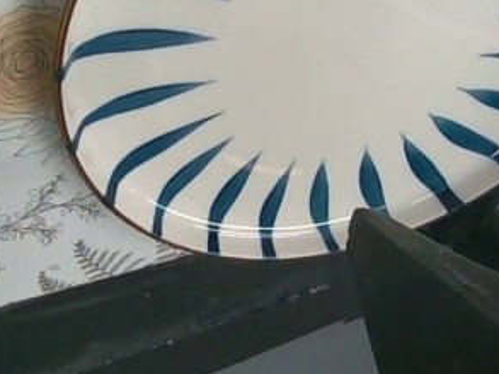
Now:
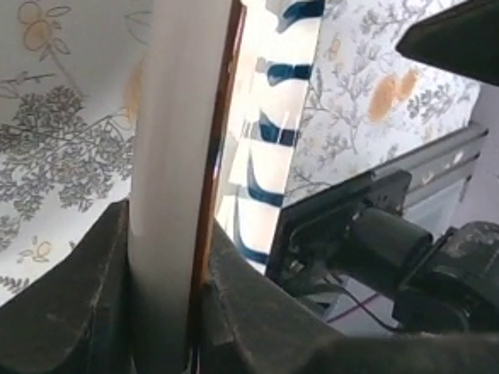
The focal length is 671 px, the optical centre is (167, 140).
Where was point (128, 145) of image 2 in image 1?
hidden
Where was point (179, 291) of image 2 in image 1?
moved
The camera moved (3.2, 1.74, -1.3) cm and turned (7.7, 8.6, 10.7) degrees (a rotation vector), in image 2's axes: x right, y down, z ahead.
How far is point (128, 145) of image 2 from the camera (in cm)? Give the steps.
Match in image 1: hidden, so can't triangulate
Depth ~ 31.9 cm
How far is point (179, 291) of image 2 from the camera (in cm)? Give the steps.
Match in image 1: it moved, so can't triangulate
Depth ~ 10.2 cm
